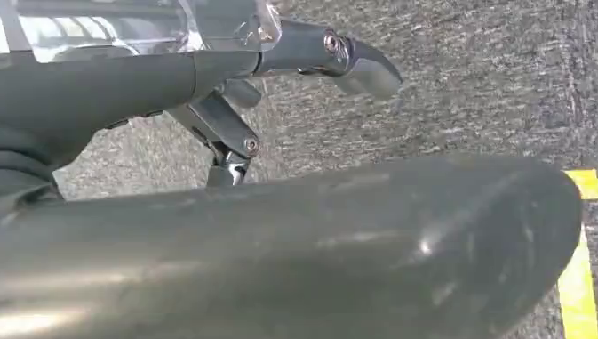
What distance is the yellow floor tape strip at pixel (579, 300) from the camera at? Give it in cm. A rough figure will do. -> 38
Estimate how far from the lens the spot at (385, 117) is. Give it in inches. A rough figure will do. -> 17
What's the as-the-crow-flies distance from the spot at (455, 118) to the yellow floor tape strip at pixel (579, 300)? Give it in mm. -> 225
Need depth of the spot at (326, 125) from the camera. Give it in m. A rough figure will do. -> 0.48
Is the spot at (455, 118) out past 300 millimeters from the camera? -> Yes
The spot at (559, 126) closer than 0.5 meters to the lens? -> Yes
